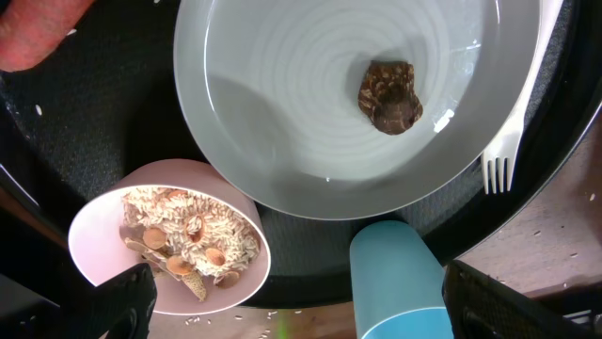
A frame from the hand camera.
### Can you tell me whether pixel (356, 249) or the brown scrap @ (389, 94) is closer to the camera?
The brown scrap @ (389, 94)

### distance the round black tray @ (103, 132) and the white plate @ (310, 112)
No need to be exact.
5 in

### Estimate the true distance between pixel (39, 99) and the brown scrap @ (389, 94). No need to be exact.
8 in

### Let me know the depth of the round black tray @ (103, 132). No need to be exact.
7 in

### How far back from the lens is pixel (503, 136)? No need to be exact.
8 in

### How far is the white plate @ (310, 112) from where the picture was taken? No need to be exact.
7 in

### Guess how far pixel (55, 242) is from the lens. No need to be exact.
9 in

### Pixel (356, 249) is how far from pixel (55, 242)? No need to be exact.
9 in

